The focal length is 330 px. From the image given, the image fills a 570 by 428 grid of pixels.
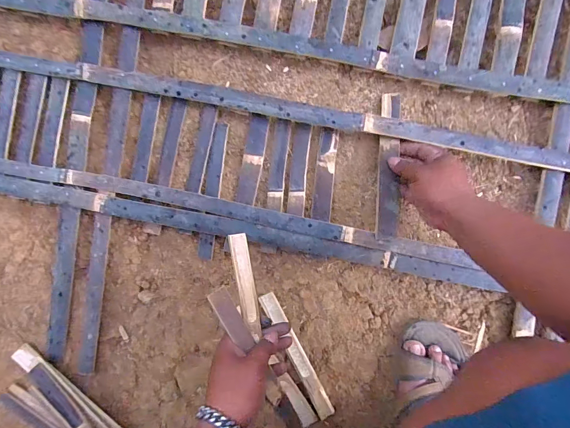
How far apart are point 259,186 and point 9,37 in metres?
0.463

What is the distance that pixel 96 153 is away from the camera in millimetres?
532

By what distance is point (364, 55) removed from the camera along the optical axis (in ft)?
1.545

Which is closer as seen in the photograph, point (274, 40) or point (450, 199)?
point (450, 199)

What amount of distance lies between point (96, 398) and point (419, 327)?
1.704 ft

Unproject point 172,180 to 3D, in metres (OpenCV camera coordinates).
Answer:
(-0.176, -0.052, 0.520)

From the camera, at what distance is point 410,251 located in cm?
47.3

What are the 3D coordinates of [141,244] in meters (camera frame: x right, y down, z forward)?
(-0.230, 0.049, 0.533)

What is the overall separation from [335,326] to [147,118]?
17.33 inches

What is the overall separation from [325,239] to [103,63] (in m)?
0.431

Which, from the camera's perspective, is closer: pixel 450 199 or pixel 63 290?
pixel 450 199

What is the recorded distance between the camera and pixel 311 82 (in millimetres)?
511

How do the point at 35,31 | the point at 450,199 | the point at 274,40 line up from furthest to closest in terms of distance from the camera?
the point at 35,31, the point at 274,40, the point at 450,199

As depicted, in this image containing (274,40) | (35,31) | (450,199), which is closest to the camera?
(450,199)

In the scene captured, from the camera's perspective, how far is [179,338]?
0.537m

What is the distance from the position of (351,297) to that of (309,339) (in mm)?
95

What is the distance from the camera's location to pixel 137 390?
53.2cm

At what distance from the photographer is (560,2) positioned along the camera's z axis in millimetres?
463

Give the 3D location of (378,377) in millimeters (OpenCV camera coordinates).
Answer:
(145, 254, 512)

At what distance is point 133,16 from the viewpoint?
18.91 inches

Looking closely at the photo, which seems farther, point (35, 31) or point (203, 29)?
point (35, 31)

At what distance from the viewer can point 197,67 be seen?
1.688 ft

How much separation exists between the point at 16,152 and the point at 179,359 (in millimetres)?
409
